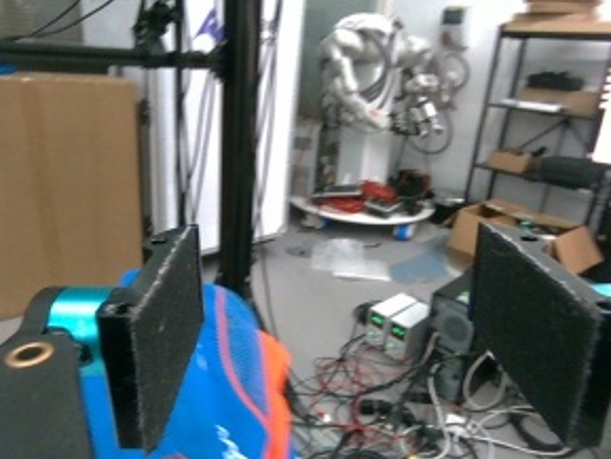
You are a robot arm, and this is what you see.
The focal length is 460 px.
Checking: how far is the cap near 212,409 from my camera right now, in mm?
204
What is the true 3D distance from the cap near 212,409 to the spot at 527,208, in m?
2.933
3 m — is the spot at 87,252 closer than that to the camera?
yep
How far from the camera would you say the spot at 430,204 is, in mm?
3190
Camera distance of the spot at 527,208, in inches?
109.8
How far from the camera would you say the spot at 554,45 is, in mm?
2844
